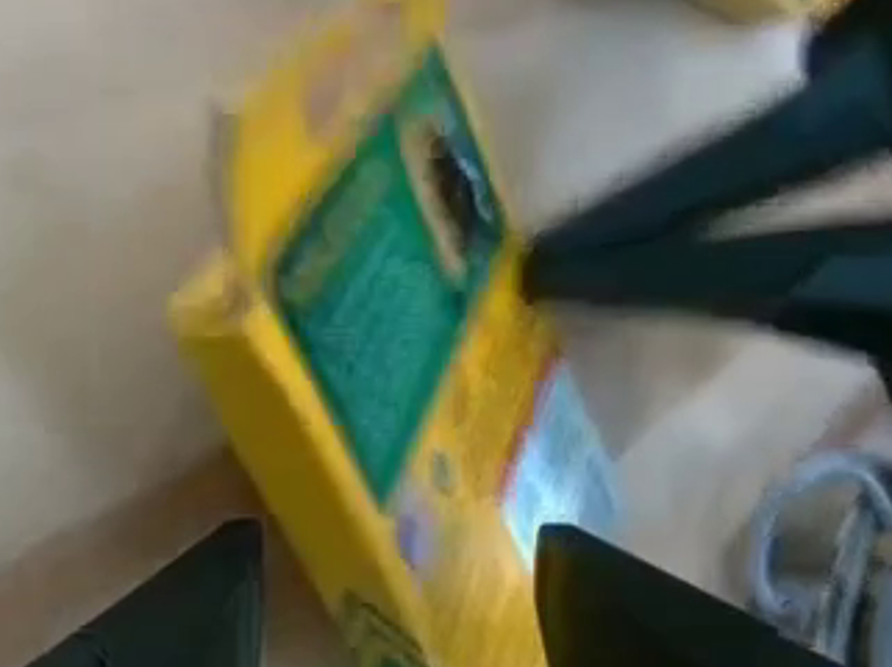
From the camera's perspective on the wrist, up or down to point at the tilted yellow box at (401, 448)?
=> up
